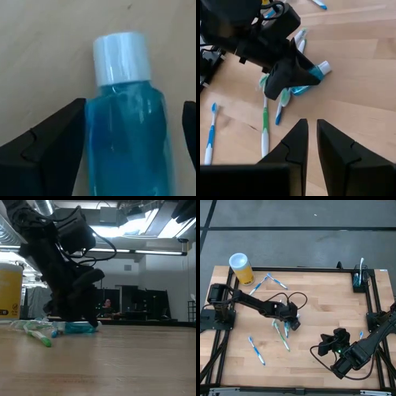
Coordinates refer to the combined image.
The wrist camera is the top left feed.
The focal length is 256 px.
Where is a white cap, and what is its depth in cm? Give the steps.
Position in the image: (120, 57)
Edge pixels: (94, 61), (148, 54)
Span in pixels = sqrt((148 - 94)**2 + (61 - 54)**2) = 54 px
True span ~ 2.2 cm
Depth = focal length * true span / span in pixels = 256 * 2.2 / 54 = 10.4 cm
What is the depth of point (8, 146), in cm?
6.4
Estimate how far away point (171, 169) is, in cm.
10.5
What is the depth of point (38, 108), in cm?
10.1
